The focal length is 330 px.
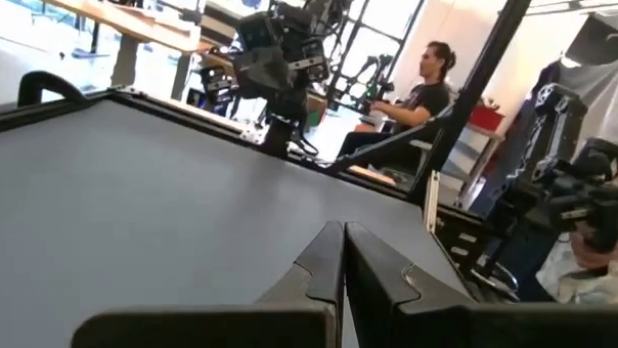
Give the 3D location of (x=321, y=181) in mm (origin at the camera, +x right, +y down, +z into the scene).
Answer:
(29, 18, 760)

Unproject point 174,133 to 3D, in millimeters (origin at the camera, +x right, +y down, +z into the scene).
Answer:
(-282, -84, 697)

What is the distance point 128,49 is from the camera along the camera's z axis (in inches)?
73.75

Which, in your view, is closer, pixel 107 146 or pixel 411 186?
pixel 107 146

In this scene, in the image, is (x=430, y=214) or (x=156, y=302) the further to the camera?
(x=430, y=214)

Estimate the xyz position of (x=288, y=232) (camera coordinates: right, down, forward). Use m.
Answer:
(-0.032, 0.090, 0.502)

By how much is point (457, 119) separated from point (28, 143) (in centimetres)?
79.8

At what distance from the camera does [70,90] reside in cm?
60.4

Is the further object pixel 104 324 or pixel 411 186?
pixel 411 186

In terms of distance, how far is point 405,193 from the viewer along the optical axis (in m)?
0.873

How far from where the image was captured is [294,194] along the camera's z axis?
63.9 centimetres

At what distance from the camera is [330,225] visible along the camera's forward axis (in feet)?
0.333

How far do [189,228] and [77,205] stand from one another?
0.424 ft

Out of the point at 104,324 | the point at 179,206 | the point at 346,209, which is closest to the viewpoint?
the point at 104,324

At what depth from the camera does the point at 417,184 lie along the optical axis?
0.855 metres

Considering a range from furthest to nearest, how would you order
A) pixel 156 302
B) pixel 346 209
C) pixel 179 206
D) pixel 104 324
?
pixel 346 209 > pixel 179 206 > pixel 156 302 > pixel 104 324

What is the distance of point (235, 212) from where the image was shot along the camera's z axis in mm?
505

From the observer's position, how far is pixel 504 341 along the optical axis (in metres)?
0.035

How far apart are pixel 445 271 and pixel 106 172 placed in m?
0.565

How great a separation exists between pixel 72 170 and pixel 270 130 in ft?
1.356

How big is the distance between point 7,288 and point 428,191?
0.785 metres

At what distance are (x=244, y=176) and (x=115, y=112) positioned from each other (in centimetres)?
30.8

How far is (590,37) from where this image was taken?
140.31 inches
